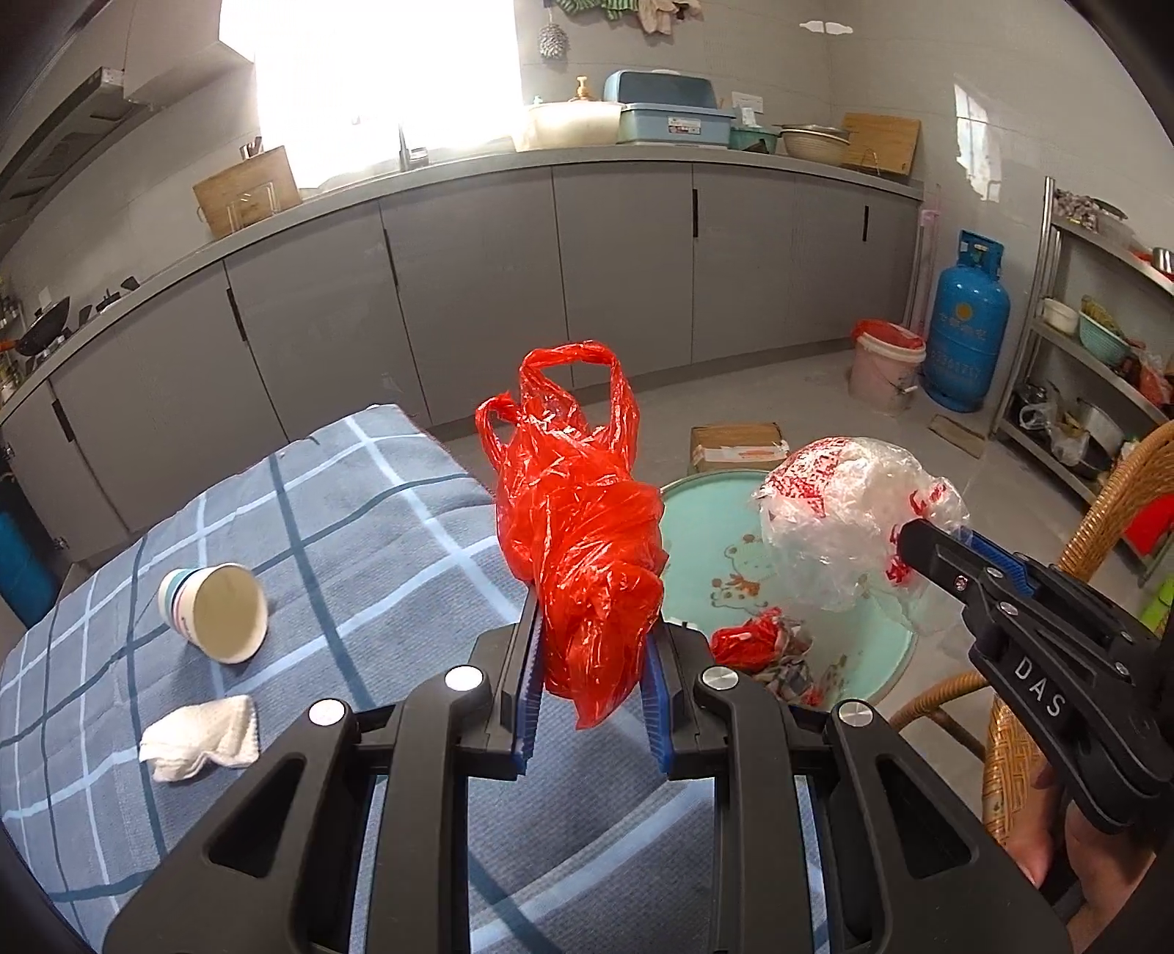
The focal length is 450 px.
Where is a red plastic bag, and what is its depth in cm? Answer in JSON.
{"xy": [577, 525], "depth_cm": 11.4}
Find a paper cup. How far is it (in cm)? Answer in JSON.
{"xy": [218, 610], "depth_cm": 21.7}
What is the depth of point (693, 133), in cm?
113.2
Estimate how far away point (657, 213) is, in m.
1.074
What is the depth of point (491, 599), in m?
0.270
